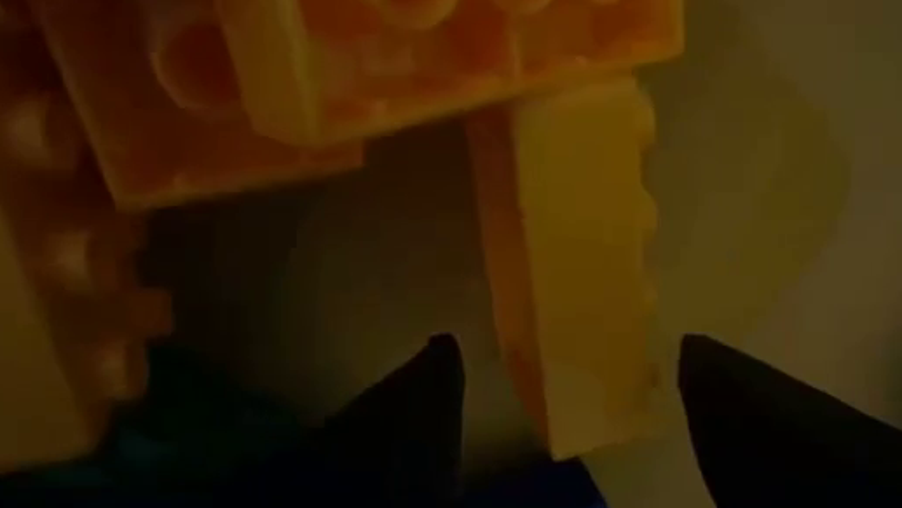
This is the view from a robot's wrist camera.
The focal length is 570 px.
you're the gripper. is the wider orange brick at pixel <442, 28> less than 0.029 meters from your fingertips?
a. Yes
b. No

b

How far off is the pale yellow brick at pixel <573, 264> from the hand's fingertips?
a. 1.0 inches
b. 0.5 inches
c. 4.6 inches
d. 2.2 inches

a

